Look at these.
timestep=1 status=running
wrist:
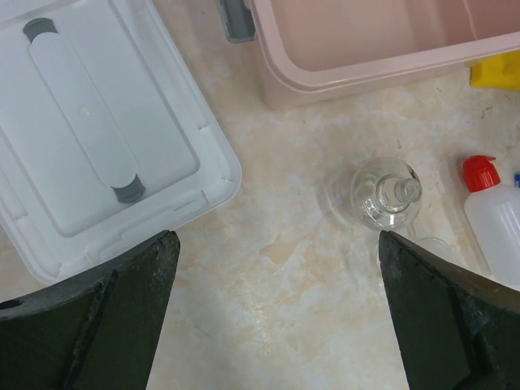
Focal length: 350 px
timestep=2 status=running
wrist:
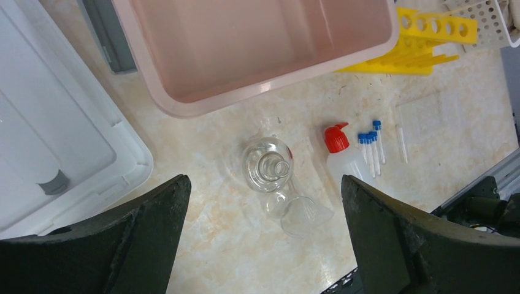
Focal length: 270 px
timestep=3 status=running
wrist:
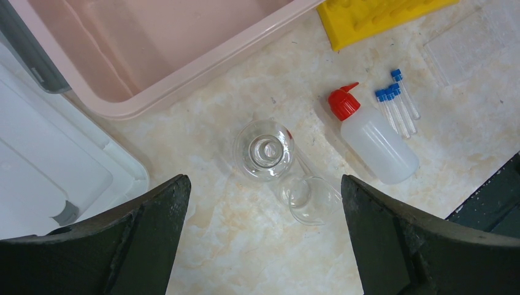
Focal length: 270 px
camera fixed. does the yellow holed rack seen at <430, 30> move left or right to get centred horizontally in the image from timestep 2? Left.
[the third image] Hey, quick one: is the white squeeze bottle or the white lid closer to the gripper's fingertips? The white squeeze bottle.
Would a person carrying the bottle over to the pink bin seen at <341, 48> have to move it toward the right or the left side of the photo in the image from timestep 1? Left.
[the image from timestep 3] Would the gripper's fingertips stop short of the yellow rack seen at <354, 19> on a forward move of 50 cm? No.
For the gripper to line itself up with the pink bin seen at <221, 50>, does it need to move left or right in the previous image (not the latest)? Left.
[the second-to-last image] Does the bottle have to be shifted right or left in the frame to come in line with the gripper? Left.
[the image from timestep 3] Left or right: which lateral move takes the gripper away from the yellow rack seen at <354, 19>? Left.
